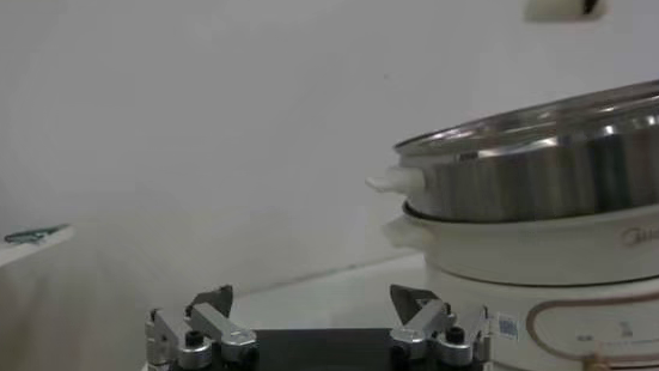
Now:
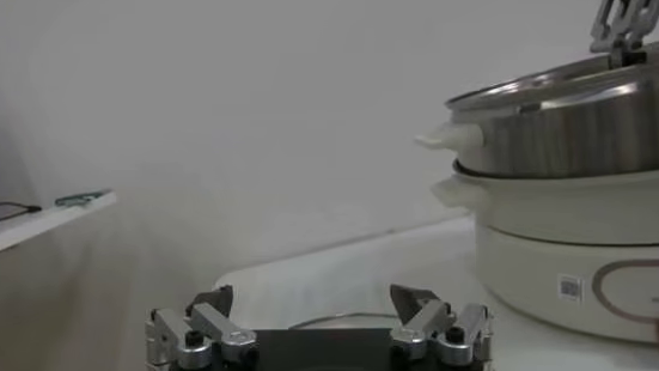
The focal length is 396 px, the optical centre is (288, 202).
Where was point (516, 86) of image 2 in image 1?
[458, 132]
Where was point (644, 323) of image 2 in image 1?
[571, 360]
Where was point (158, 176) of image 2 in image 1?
[118, 211]
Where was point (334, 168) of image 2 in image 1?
[295, 204]
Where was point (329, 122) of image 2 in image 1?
[290, 160]
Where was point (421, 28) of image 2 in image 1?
[377, 73]
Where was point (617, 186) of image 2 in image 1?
[542, 231]
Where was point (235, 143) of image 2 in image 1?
[197, 178]
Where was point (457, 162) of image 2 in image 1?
[406, 204]
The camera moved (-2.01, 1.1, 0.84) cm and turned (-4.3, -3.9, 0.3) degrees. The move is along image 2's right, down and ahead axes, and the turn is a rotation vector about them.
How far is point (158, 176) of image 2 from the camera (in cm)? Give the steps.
Same point in image 1: (118, 211)
Lens distortion: small
Without the rotation = (118, 211) rotated by (4.3, 3.9, -0.3) degrees = (149, 182)
Disparity in x = 149 − 158 = -9 px, too small to triangulate
Depth ≈ 75.7 cm
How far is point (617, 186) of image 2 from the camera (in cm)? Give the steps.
Same point in image 1: (542, 231)
Lens distortion: small
Without the rotation = (542, 231) rotated by (4.3, 3.9, -0.3) degrees = (581, 200)
Disparity in x = 581 − 617 = -36 px
Pixels from centre = 581 − 288 = 293 px
Depth = (focal length × move right − pixels from centre × move ahead) ÷ disparity = (396 × (-2.01) − 293 × 0.84) ÷ (-36) = (-795.96 − 246.12) ÷ (-36) = -1042.08 ÷ (-36) = 28.9 cm
